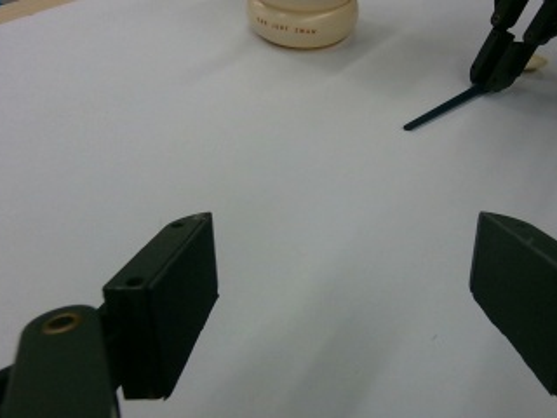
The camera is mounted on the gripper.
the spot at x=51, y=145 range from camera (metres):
0.250
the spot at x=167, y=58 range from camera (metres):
0.323
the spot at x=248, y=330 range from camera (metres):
0.171
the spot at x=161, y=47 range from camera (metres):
0.334
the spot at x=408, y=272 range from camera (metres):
0.191
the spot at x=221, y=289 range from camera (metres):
0.184
